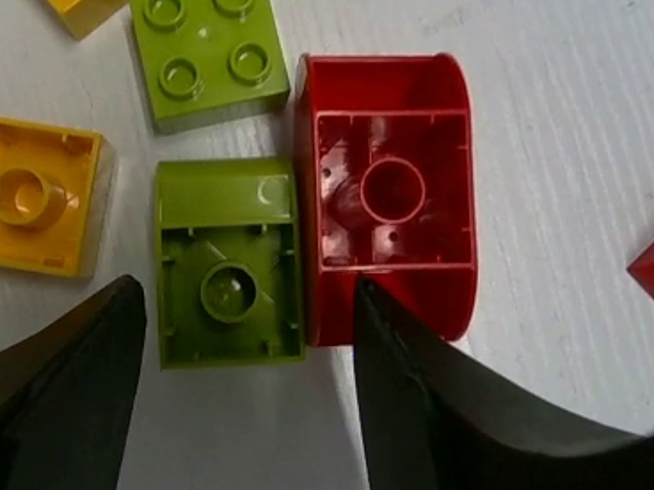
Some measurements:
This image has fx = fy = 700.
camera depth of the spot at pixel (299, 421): 0.17 metres
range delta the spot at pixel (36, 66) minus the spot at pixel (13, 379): 0.08 metres
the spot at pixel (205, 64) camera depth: 0.15 metres
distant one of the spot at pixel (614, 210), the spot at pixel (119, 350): the spot at pixel (614, 210)
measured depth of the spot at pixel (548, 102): 0.18 metres
